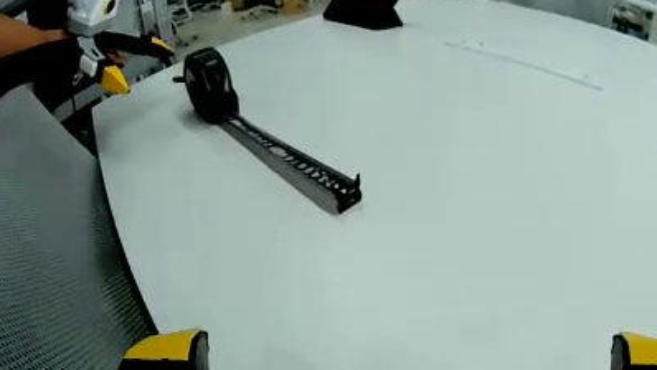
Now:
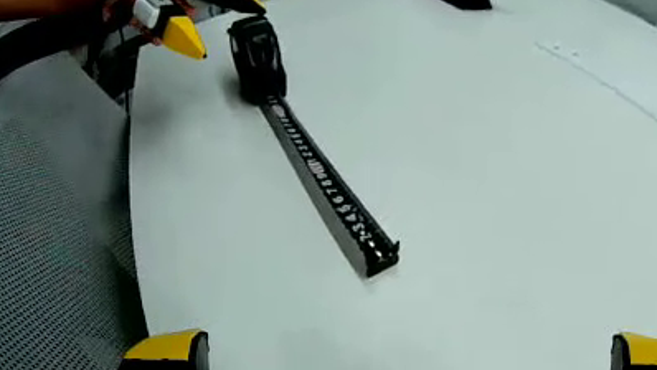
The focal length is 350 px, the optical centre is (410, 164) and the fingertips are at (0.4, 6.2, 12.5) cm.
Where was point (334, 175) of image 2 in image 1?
[294, 152]
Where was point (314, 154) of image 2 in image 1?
[274, 143]
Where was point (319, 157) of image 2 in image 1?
[279, 144]
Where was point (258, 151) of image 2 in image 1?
[224, 154]
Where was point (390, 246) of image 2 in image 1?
[352, 183]
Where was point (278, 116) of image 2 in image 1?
[236, 126]
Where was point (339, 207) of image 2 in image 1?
[304, 170]
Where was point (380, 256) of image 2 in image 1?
[345, 192]
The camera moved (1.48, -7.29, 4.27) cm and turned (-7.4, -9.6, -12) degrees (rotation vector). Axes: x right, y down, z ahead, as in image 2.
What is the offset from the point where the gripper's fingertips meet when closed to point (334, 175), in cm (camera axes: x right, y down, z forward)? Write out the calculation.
In image 1: (294, 152)
Lens distortion: small
Without the rotation = (294, 152) rotated by (7.4, 9.6, 12) degrees = (364, 90)
Parallax in y = 90 - 175 = -85 px
Pixels from centre = 90 - 164 = -74 px
Depth = (focal length · move down - pixels from centre · move ahead) / parallax = (350 · (-7.29) - (-74) · 4.27) / (-85) = (-2551.5 - (-315.98)) / (-85) = -2235.52 / (-85) = 26.3 cm
Right of the camera = (x - centre x) · depth / focal length = (334 - 410) · 26.3 / 350 = -5.7 cm
Down from the camera = (y - centre y) · depth / focal length = (175 - 164) · 26.3 / 350 = 0.8 cm
From the fingertips = (right, down, depth) - fingertips = (-5.7, 0.8, 26.3) - (0.4, 6.2, 12.5) = (-6.1, -5.4, 13.8) cm
Between the fingers? no
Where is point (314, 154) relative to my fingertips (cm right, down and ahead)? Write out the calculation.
In image 1: (274, 143)
Lens distortion: small
Without the rotation = (274, 143) rotated by (7.4, 9.6, 12) degrees = (347, 78)
Parallax in y = 78 - 154 = -76 px
Pixels from centre = 78 - 164 = -86 px
Depth = (focal length · move down - pixels from centre · move ahead) / parallax = (350 · (-7.29) - (-86) · 4.27) / (-76) = (-2551.5 - (-367.22)) / (-76) = -2184.28 / (-76) = 28.7 cm
Right of the camera ≈ -8.1 cm
Down from the camera ≈ -0.9 cm
From the fingertips = (right, down, depth) - fingertips = (-8.1, -0.9, 28.7) - (0.4, 6.2, 12.5) = (-8.5, -7.1, 16.2) cm
Between the fingers? no
